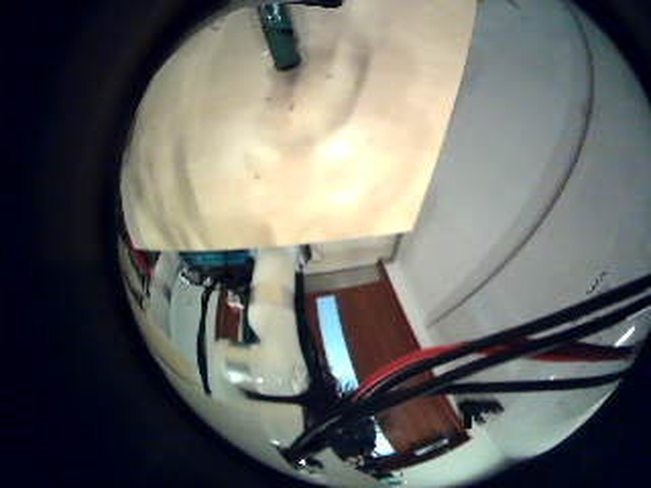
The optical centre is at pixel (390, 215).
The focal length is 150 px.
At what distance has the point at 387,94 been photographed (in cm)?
18.6

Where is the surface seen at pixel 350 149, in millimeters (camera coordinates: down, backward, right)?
(-101, -220, -62)

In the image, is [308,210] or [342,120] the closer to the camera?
[342,120]

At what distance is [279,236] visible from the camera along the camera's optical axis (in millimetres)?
261

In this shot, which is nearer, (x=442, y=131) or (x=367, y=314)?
(x=442, y=131)

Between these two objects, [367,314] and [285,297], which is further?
[367,314]

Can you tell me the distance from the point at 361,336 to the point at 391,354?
316 millimetres

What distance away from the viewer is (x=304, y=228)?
274 millimetres

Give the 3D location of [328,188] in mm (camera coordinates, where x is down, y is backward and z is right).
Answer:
(-45, -245, -106)

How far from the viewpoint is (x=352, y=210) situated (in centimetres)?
29.3

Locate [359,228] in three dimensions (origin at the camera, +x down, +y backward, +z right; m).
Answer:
(0.030, -0.328, -0.070)

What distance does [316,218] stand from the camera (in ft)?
0.891

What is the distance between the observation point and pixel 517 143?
17.59 inches

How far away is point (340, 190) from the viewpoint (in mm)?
256

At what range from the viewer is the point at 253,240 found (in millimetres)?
239

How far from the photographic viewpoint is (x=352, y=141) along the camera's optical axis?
0.213 m

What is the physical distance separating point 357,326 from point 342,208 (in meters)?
1.403

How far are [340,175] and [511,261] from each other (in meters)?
0.765

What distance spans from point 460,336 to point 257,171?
4.266ft

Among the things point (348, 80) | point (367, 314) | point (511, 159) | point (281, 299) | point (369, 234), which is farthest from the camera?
point (367, 314)

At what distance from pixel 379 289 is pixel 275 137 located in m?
1.585

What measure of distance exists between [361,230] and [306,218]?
0.120 meters

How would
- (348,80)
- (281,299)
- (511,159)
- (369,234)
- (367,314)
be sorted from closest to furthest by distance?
(348,80) < (281,299) < (369,234) < (511,159) < (367,314)
